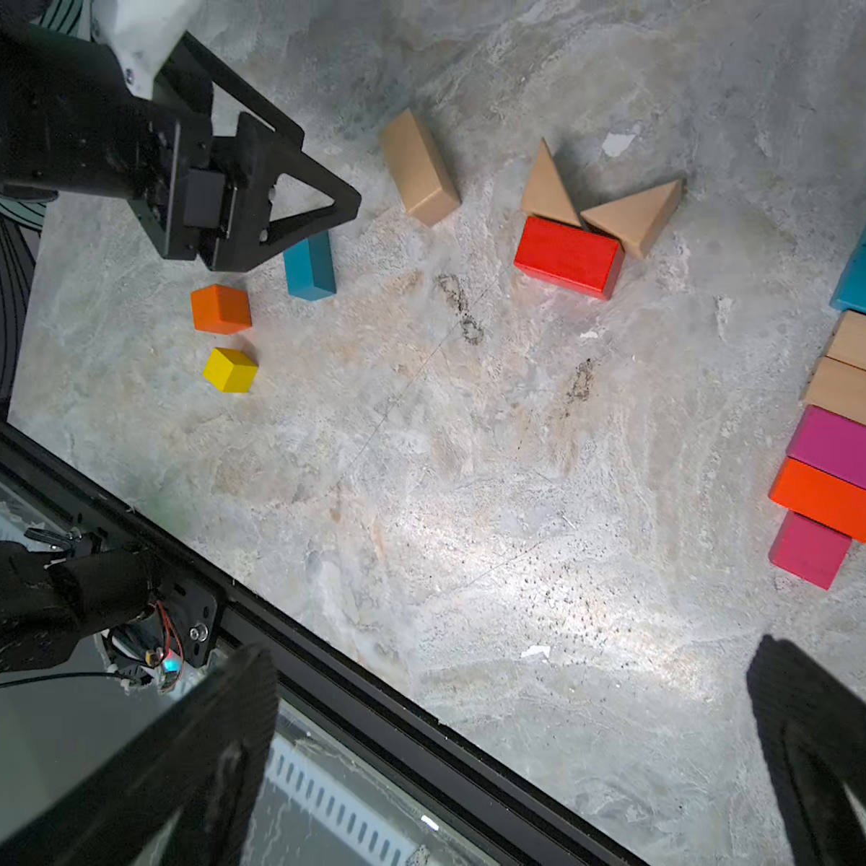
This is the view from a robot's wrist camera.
Q: Which is the closer of the orange cube located at 221,307 and the pink cube located at 810,548 to the gripper's fingertips?
A: pink cube
Q: Relative to the yellow cube located at 230,369, is the pink cube located at 810,548 on the left or the right in the image?
A: right
Q: In the displayed image, does the pink cube located at 810,548 lie down or up relative to the yellow cube located at 230,369?
A: down
Q: Would a 56 cm forward shift leave the gripper's fingertips short of the yellow cube located at 230,369? Write 1 for yes and 0 for no.
A: 0
